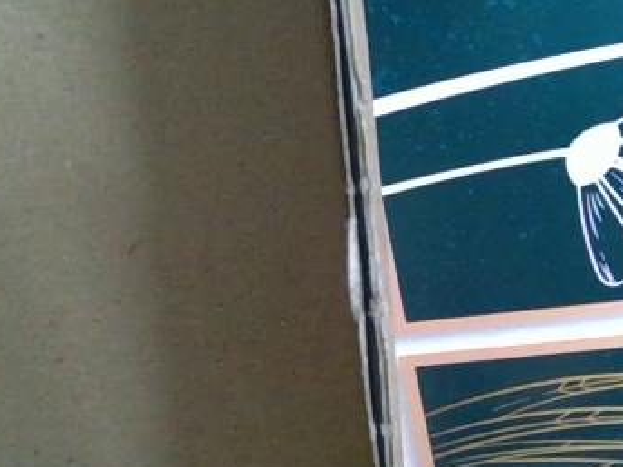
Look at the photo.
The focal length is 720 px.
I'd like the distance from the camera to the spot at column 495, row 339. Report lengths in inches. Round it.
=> 20
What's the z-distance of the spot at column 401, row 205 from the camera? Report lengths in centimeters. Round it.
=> 47
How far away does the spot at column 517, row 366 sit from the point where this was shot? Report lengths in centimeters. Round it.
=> 53
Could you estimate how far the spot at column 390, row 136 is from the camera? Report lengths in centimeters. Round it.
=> 45
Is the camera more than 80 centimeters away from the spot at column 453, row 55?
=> no
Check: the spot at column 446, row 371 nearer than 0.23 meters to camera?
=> no
